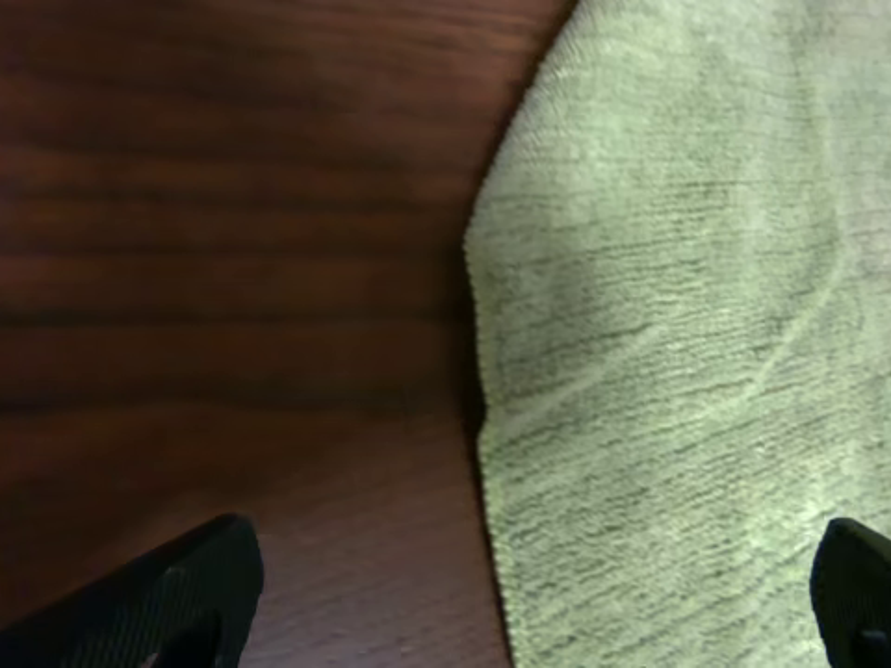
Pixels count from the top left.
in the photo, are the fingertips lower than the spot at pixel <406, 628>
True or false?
False.
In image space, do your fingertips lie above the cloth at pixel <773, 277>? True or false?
False.
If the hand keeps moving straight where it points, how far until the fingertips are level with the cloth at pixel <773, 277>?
Around 11.7 centimeters forward.
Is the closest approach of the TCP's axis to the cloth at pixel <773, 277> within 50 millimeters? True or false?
False.
